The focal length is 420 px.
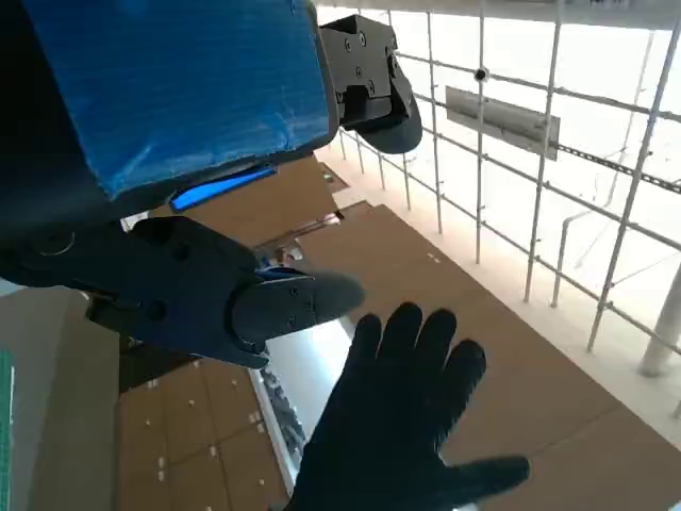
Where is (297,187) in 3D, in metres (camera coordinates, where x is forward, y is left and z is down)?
(3.583, 0.357, -0.603)

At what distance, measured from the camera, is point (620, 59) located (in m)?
2.328

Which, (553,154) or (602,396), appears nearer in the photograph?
(602,396)

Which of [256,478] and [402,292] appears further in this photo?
[402,292]

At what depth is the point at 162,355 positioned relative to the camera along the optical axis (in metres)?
2.923

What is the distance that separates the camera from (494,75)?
10.343ft

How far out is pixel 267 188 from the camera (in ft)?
11.539

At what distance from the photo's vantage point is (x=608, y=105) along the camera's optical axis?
2.499 metres

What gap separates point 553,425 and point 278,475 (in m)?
1.405

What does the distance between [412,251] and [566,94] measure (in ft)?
4.883

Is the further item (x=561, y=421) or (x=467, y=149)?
(x=467, y=149)

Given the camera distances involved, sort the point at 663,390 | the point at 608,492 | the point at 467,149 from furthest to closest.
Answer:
the point at 467,149 > the point at 663,390 > the point at 608,492

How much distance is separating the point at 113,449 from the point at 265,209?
2005mm

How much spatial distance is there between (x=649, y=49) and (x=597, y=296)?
1543 mm

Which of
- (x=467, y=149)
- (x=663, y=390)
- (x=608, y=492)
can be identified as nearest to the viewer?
(x=608, y=492)

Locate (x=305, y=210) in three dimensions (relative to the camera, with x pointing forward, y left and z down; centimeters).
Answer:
(359.1, 28.4, -41.2)

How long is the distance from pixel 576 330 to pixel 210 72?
329.4 centimetres

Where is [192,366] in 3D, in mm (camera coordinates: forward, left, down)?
(2789, 986, 727)

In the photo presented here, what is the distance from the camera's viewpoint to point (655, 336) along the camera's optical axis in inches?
93.37

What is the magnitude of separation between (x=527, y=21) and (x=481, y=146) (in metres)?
1.009

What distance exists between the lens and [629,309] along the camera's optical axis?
272.2 cm

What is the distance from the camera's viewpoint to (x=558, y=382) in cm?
219.8

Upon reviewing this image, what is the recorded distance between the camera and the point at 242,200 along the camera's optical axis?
3454mm
